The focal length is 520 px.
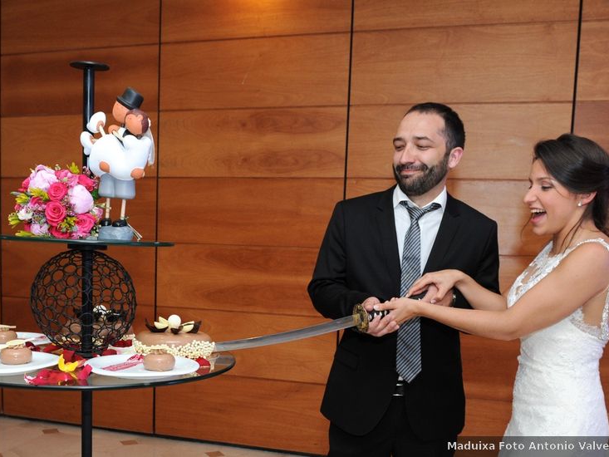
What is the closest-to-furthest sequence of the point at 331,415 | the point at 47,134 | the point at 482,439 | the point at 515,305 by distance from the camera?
1. the point at 515,305
2. the point at 331,415
3. the point at 482,439
4. the point at 47,134

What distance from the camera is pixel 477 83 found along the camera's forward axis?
3.28 meters

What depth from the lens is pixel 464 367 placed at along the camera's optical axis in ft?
11.0

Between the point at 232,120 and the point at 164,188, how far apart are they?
0.71 metres

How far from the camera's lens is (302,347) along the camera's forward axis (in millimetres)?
3600

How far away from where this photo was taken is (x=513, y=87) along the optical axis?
3.23m

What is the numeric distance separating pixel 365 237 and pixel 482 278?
1.54 ft

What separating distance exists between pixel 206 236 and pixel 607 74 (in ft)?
9.15

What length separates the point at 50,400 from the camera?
13.4 ft

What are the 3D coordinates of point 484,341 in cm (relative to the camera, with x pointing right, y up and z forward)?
(116, -73, 333)

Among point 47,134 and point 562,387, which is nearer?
point 562,387

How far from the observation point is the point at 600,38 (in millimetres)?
3106

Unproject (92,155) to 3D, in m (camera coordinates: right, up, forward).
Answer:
(-0.64, 0.22, 1.59)

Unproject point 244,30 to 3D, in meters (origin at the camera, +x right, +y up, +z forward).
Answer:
(-0.42, 1.40, 3.67)

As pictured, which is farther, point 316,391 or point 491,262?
point 316,391

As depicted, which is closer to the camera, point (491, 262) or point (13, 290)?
point (491, 262)

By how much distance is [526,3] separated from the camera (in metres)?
3.19

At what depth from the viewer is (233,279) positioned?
372cm

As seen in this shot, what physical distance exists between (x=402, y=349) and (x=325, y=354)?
1777mm

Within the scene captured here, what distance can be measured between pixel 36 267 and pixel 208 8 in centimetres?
239

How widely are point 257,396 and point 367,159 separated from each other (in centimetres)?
183

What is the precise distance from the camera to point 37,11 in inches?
159

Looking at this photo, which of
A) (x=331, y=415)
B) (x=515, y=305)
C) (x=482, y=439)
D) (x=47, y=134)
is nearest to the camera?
(x=515, y=305)
